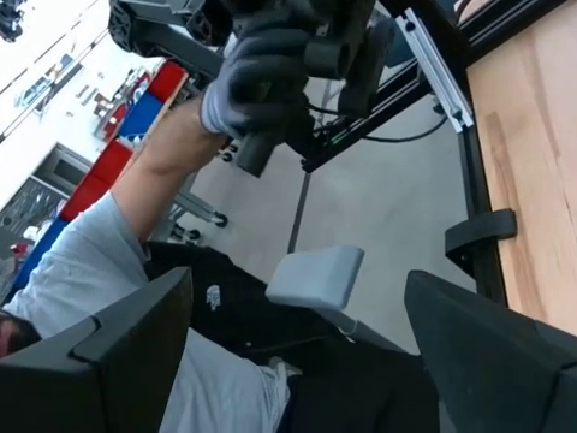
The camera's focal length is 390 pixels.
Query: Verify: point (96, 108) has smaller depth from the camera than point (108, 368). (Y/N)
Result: N.
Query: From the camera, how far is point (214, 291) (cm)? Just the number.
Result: 86.1
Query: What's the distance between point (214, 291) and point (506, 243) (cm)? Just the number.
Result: 65.1
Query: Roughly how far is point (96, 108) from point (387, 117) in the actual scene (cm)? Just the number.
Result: 478.8
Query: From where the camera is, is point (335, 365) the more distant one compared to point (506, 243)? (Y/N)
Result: Y.
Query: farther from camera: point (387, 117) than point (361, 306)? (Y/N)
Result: N.
